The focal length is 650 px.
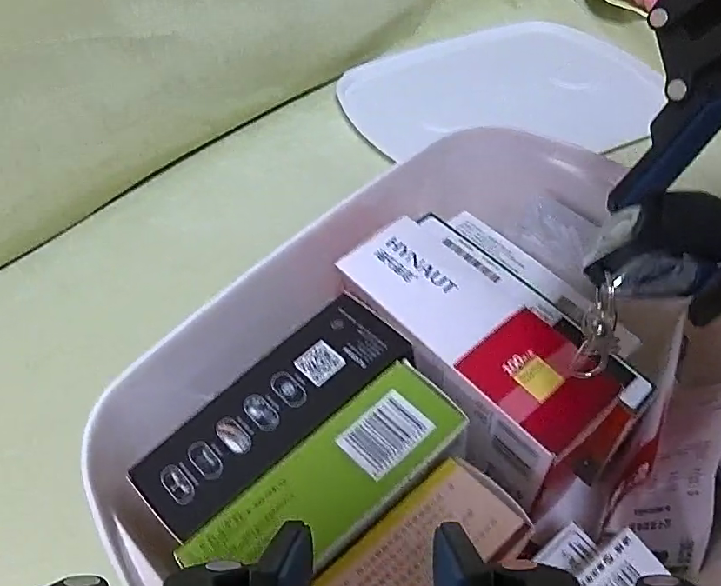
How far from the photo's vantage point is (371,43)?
61.1 cm

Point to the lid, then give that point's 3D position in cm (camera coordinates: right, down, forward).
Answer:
(502, 72), at (13.1, -21.1, 58.2)

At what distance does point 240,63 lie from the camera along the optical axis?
0.532 metres

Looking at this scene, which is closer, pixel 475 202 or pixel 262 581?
pixel 262 581

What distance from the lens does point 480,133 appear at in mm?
324

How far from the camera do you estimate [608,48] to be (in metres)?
0.608

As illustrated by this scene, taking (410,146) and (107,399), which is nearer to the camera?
(107,399)

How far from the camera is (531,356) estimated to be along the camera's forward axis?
0.242 m

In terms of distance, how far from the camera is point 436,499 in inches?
8.63

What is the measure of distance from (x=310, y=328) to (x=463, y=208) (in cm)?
11.6

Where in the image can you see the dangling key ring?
(598, 333)

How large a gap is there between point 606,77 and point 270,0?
312 mm

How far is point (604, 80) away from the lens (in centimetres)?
56.2

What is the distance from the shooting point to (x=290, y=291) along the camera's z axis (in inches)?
10.93

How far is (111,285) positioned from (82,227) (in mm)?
96

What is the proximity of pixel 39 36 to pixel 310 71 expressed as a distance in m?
0.254

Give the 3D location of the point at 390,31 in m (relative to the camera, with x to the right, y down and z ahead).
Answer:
(0.028, -0.263, 0.616)

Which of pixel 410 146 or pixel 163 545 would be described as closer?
pixel 163 545

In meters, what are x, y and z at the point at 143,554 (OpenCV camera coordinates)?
(-0.076, 0.088, 0.203)
